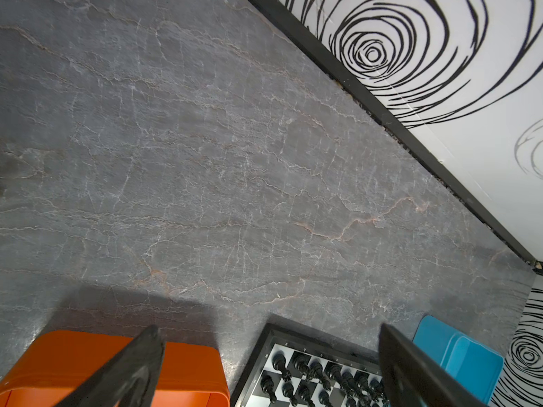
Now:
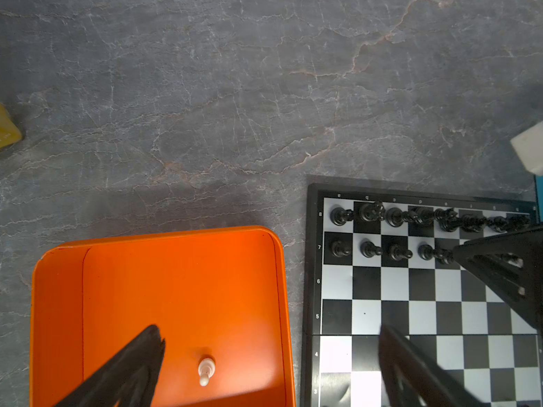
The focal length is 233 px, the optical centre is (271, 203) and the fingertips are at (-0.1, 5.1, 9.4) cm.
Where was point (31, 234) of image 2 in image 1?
out of view
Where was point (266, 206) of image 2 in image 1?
[227, 331]
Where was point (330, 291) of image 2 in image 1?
out of view
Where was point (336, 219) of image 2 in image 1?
[275, 363]
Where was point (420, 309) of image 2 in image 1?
out of view
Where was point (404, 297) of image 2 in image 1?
out of view
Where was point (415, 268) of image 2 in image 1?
out of view
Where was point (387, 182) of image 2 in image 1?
[322, 332]
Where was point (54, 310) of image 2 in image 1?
out of view
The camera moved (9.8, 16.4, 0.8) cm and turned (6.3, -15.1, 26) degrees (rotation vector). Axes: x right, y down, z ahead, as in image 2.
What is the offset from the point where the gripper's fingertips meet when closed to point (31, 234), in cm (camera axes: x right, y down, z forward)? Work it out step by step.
Same point in image 1: out of view, so can't triangulate
Depth ~ 21.9 cm
Right of the camera ~ -22.6 cm
Down from the camera ~ 2.7 cm
From the fingertips = (right, down, depth) - fingertips = (-22.6, 2.7, 21.9) - (-0.1, 5.1, 9.4) = (-22.5, -2.4, 12.5) cm
Would closing now pinch that exact spot? no
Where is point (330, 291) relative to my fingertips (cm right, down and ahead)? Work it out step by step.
Same point in image 1: out of view, so can't triangulate
Depth ~ 23.6 cm
Right of the camera ~ 6.0 cm
Down from the camera ~ 8.4 cm
From the fingertips = (right, down, depth) - fingertips = (6.0, 8.4, 23.6) - (-0.1, 5.1, 9.4) = (6.1, 3.3, 14.2) cm
Would closing now pinch that exact spot? no
